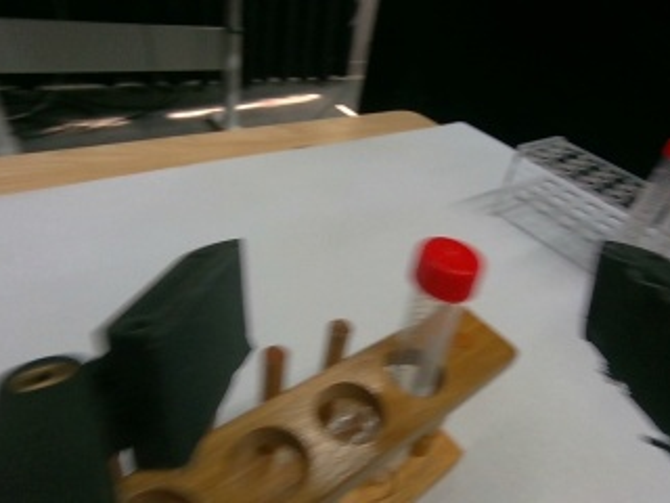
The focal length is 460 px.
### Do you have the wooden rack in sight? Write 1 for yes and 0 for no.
1

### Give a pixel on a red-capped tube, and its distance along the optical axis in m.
<434, 315>, 0.136 m

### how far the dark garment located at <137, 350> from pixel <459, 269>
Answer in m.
There isn't a dark garment in this view.

